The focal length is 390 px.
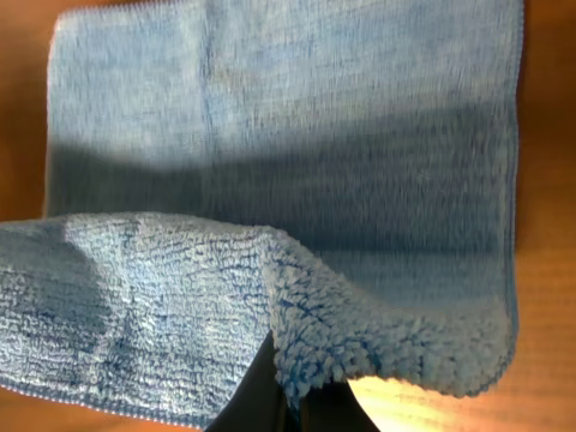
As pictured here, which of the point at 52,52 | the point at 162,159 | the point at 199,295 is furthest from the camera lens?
the point at 52,52

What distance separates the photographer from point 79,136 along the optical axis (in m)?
0.252

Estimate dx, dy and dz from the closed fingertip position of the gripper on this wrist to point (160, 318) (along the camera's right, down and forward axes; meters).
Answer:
(-0.053, 0.007, 0.064)

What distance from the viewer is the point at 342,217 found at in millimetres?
182

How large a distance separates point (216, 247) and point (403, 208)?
8.5 cm

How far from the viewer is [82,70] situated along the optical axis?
0.250m

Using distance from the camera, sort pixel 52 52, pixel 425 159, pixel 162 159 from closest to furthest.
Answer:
pixel 425 159, pixel 162 159, pixel 52 52

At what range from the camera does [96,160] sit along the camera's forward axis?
24.6 cm

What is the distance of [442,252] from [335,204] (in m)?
0.052

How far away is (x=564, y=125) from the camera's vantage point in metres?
0.149

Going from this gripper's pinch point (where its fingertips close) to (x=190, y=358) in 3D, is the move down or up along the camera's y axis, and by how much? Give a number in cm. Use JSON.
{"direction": "down", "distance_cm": 2.2}

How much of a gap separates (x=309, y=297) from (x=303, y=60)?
5.35 inches

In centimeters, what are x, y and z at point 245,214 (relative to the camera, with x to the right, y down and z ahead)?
(-2.2, -0.1, 20.5)

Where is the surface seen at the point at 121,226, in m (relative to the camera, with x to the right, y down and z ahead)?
(-0.069, 0.004, 0.162)

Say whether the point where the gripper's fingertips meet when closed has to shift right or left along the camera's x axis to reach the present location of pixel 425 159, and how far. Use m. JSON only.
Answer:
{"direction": "right", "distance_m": 0.058}

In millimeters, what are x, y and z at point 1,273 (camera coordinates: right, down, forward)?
(-130, 26, 178)

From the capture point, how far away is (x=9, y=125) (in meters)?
0.293

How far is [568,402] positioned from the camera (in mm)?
150

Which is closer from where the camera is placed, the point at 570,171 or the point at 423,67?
the point at 570,171

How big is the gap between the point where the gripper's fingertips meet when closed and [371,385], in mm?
107

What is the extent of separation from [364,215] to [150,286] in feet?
0.318

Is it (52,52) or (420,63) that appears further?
(52,52)

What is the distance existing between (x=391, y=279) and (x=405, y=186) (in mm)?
42

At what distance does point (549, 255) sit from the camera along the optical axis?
0.498 ft

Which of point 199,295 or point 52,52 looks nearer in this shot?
point 199,295

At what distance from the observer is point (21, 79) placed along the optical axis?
287 millimetres

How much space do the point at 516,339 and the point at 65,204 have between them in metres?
0.272
